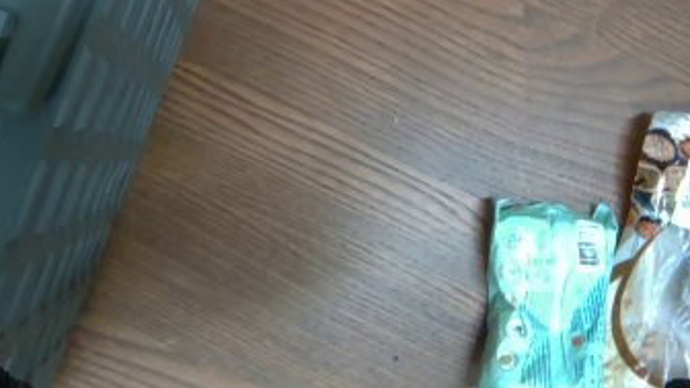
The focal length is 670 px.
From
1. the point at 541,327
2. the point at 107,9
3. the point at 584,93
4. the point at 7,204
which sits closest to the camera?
the point at 7,204

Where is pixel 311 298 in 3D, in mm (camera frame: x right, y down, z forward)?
(-21, 64, 409)

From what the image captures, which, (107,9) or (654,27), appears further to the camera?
(654,27)

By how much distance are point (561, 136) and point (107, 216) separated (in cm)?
27.3

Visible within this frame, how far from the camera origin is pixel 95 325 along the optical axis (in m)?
0.403

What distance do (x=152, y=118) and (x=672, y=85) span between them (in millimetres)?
319

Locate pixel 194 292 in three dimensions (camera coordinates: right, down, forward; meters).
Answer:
(-0.092, 0.060, 0.405)

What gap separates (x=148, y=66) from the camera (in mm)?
307

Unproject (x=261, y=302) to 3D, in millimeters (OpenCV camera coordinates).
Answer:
(-51, 66, 408)

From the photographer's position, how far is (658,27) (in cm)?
41.8

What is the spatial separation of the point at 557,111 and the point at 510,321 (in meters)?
0.133

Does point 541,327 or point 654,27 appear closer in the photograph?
point 541,327

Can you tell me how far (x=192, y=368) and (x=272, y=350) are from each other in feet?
0.163

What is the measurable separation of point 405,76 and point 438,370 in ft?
0.596

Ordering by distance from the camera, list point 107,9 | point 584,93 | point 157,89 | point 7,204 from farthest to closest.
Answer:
point 584,93, point 157,89, point 107,9, point 7,204

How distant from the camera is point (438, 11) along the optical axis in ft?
1.346

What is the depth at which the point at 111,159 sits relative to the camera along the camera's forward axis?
30.7 centimetres

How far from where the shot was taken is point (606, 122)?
0.417 m

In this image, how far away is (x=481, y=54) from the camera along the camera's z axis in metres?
0.412

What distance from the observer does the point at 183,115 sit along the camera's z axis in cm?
40.3

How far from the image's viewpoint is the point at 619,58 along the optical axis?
16.42 inches

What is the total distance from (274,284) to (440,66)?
0.168 m

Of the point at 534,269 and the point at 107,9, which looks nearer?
the point at 107,9
